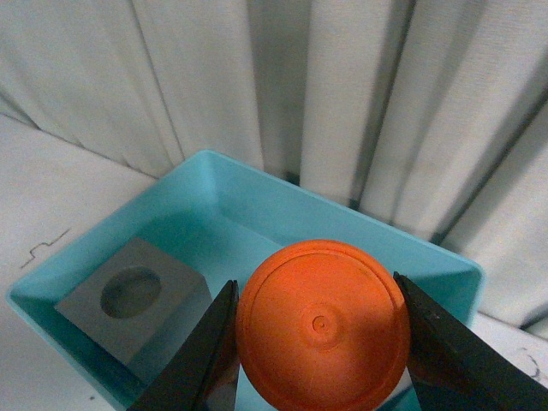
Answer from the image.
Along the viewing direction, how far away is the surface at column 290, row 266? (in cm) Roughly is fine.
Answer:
about 9cm
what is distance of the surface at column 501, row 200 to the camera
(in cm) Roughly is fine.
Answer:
about 25cm
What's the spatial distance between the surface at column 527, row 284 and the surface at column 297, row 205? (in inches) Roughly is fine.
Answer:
about 9in
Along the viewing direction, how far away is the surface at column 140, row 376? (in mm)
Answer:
about 272mm
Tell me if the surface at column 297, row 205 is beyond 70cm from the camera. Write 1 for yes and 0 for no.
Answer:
0
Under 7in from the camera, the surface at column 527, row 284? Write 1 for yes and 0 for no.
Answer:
0
